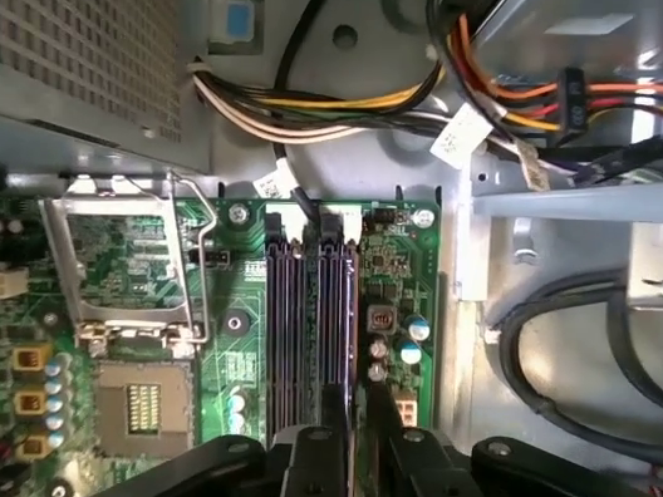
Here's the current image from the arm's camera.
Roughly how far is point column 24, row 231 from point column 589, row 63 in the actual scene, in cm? ~21.4 cm
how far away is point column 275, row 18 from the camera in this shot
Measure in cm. About 19.8 cm.
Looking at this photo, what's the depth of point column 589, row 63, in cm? 16.7 cm from the camera.
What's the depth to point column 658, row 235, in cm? Around 15.5 cm.
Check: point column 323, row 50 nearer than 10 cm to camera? No.
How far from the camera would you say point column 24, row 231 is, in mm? Somewhere near 191 mm.
